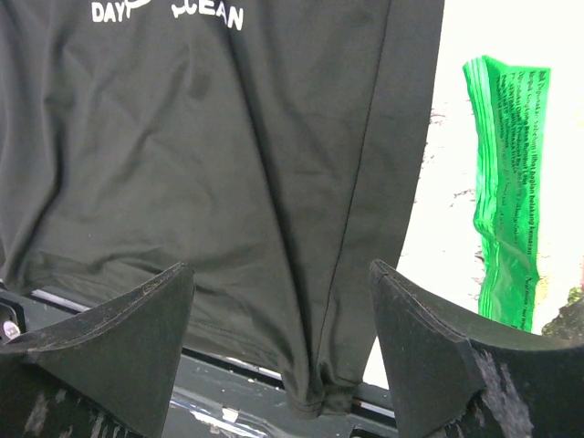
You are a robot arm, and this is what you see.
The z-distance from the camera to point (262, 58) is 23 cm.
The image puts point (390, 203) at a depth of 23 cm.
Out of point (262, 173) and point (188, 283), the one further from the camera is point (262, 173).
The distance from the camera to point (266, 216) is 26 cm.
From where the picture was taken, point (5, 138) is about 34 cm away.
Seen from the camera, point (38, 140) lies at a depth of 33 cm.
